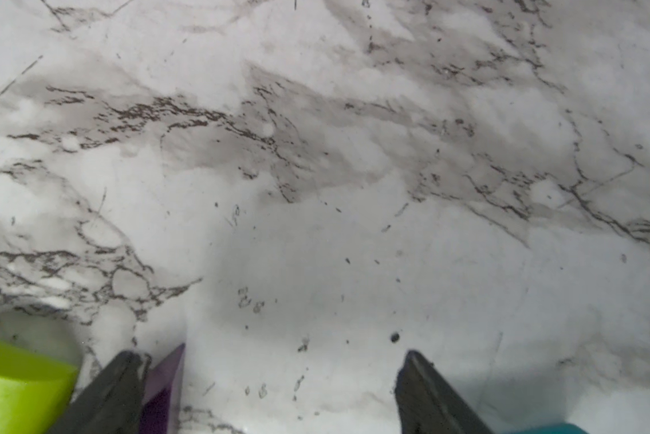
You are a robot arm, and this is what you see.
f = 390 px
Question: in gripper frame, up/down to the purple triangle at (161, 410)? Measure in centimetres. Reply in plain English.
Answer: In the gripper's frame, the purple triangle at (161, 410) sits relative to its pointing line, up or down, at 1.4 centimetres down.

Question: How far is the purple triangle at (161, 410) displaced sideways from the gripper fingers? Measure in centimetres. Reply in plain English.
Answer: Relative to the jaws, the side-to-side position of the purple triangle at (161, 410) is 3.1 centimetres to the left.

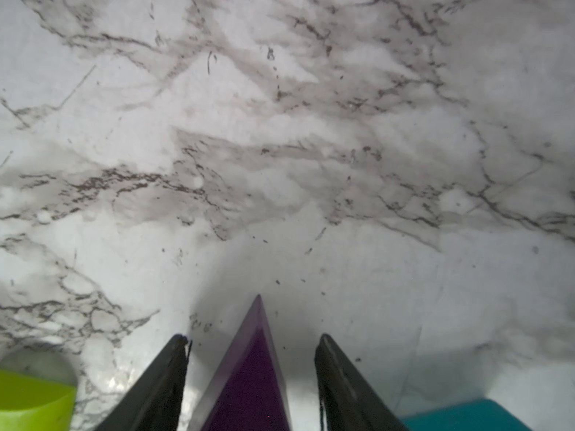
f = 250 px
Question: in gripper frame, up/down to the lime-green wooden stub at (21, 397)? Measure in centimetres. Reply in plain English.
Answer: In the gripper's frame, the lime-green wooden stub at (21, 397) sits relative to its pointing line, up or down, at 1.1 centimetres down.

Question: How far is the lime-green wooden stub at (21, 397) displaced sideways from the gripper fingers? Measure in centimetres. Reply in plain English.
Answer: Relative to the jaws, the side-to-side position of the lime-green wooden stub at (21, 397) is 8.8 centimetres to the left.

